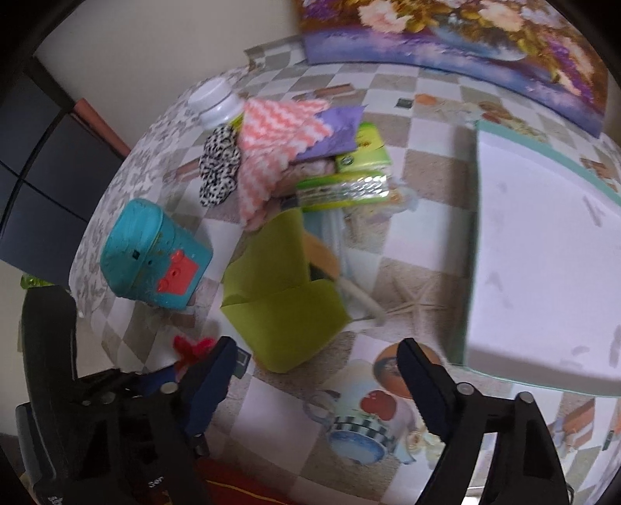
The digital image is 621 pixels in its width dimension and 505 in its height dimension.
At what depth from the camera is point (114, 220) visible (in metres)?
0.337

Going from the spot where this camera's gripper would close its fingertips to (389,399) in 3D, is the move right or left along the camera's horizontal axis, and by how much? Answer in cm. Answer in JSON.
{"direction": "right", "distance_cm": 5.1}

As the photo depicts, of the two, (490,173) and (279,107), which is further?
(279,107)

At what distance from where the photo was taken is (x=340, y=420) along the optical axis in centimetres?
14.6

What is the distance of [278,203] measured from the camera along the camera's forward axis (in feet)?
0.726

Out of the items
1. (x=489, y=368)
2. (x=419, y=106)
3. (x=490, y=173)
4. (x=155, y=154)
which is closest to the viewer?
(x=489, y=368)

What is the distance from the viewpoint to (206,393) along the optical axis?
0.076 metres

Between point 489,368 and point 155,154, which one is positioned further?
point 155,154

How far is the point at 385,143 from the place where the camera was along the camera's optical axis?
213mm

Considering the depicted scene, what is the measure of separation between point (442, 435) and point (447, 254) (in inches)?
5.53

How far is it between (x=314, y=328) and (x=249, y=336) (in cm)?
6.0

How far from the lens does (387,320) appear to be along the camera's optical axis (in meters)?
0.162

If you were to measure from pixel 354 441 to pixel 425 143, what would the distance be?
276 mm

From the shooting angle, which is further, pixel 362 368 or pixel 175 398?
pixel 362 368

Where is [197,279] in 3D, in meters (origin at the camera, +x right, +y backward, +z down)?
(-0.115, -0.213, 0.006)

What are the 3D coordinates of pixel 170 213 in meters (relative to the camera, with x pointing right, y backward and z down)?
(-0.195, -0.272, -0.081)

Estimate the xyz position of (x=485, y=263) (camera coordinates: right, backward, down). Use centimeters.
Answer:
(13.2, -14.9, -0.8)

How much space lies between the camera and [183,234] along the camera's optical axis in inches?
7.18

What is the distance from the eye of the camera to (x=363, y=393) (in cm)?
14.9

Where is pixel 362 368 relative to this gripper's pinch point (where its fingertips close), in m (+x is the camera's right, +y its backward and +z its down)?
(0.032, -0.027, 0.030)

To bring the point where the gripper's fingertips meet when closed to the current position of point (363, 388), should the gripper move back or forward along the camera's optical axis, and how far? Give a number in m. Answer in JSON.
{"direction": "forward", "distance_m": 0.022}

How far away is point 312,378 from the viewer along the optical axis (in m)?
0.162

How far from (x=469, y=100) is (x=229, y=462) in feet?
1.614

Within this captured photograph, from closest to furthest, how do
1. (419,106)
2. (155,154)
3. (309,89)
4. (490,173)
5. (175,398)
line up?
(175,398), (490,173), (419,106), (309,89), (155,154)

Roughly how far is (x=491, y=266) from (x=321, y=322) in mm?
137

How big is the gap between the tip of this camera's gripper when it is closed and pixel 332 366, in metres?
0.046

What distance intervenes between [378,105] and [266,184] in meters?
0.183
